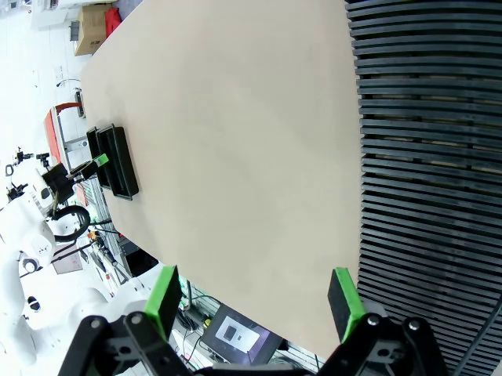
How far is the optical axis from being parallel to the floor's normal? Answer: 49 deg
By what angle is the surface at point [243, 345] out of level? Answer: 54 deg
